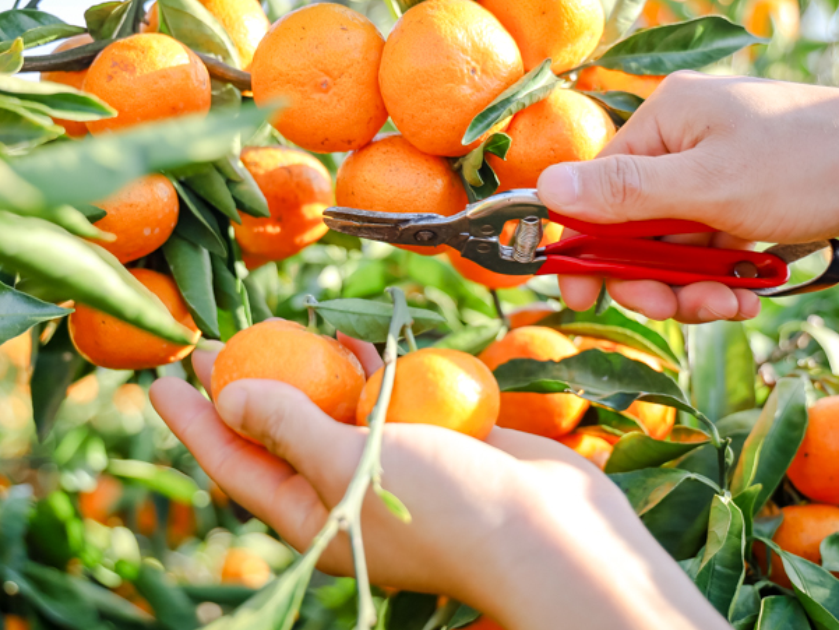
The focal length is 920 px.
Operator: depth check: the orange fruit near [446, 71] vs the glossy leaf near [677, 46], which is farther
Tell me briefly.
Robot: The glossy leaf, by depth.
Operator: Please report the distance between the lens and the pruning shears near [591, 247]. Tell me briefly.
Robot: The camera is 36.2 cm from the pruning shears near [591, 247].
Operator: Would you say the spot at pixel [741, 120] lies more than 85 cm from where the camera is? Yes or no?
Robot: No.
